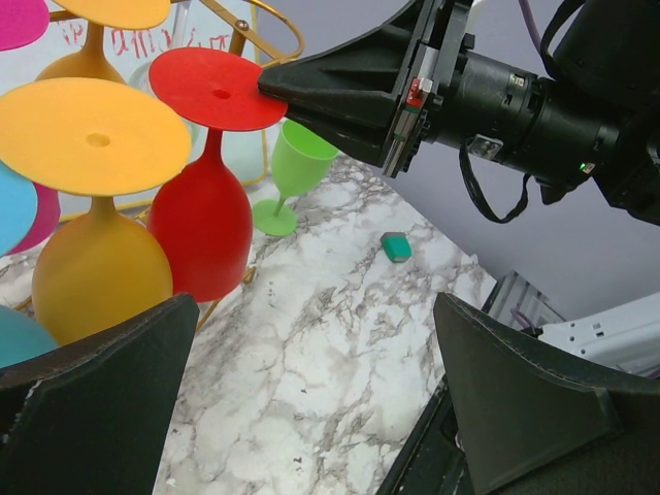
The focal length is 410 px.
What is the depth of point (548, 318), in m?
0.785
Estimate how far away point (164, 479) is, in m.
0.390
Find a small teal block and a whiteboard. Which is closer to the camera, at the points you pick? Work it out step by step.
Small teal block: at (395, 242), depth: about 70.7 cm
Whiteboard: at (131, 51), depth: about 48.2 cm
Depths: 48.2 < 70.7
Closer to the camera: whiteboard
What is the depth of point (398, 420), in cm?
53.0
